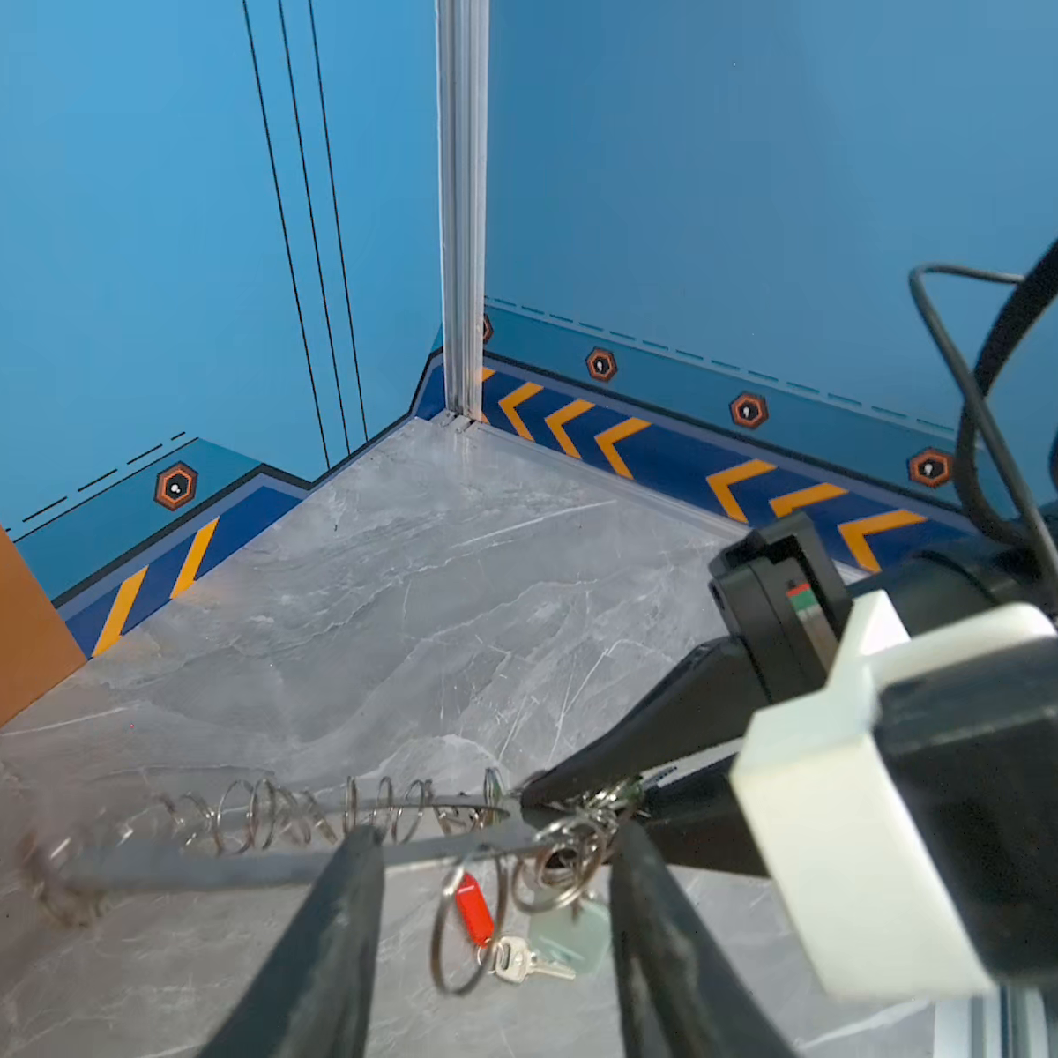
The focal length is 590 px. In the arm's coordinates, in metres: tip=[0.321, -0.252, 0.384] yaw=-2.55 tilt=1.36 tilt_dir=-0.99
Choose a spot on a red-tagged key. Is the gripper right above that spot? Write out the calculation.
Red-tagged key: at (473, 905)
Spot straight below the gripper: below the picture
Gap right in the picture ≈ -0.003 m
Gap up in the picture ≈ 0.124 m
Picture right, in the arm's axes = (cos(yaw), sin(yaw)) = (cos(-2.55), sin(-2.55)) = (-0.830, -0.558)
Picture up, in the arm's axes = (-sin(yaw), cos(yaw)) = (0.558, -0.830)
Move = gap right · picture right + gap up · picture up = -0.003 · (-0.830, -0.558) + 0.124 · (0.558, -0.830) = (0.072, -0.101) m
New position = tip + move = (0.321, -0.252) + (0.072, -0.101) = (0.393, -0.353) m
Length of the move = √(0.072² + (-0.101)²) = 0.124 m
Lined up (within 0.02 m)? 0.124 ≥ 0.02, so no
